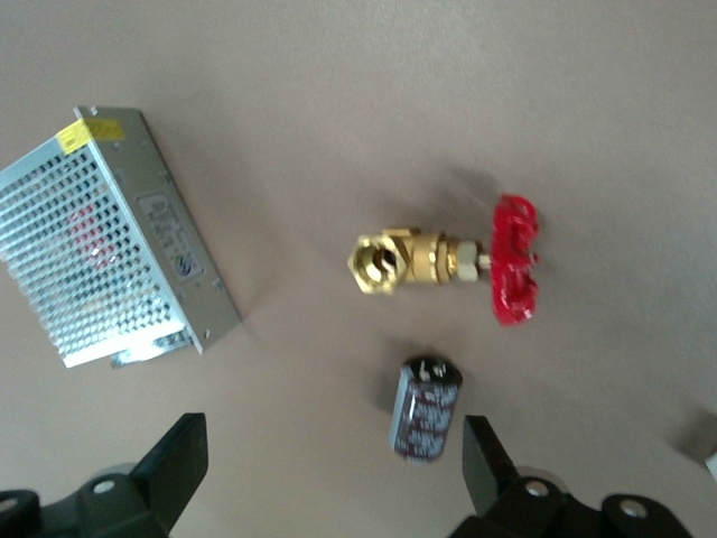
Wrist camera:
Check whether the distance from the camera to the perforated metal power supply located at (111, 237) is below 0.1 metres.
no
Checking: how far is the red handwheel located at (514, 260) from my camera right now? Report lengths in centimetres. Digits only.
15.7
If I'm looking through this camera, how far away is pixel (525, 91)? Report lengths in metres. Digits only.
0.177
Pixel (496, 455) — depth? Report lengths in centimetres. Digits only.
12.1
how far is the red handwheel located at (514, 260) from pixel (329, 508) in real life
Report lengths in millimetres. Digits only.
220
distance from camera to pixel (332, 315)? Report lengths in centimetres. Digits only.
23.8
